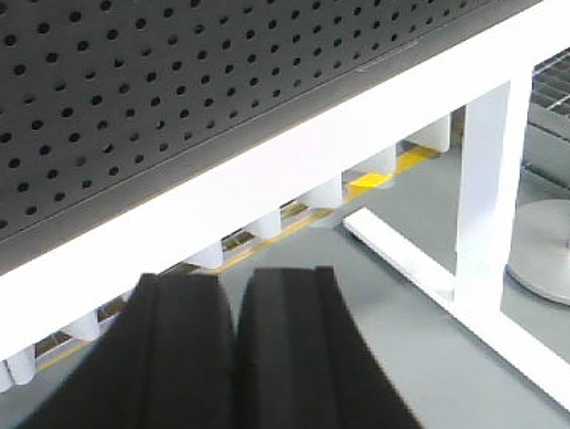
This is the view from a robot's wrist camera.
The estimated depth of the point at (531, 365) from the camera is 130.6 centimetres.
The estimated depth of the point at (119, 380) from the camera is 8.3 centimetres.
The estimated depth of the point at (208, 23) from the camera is 37.7 centimetres.
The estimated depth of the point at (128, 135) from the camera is 38.5 centimetres.
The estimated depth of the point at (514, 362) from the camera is 131.8 centimetres.
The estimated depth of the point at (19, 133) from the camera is 34.5 centimetres.
